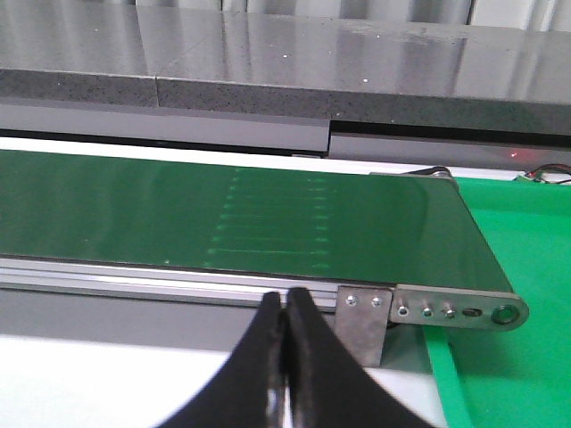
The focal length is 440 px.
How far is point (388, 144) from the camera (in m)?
0.582
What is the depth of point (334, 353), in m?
0.082
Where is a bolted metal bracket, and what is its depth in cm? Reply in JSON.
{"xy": [363, 307], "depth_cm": 27.6}
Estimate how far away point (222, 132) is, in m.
0.583
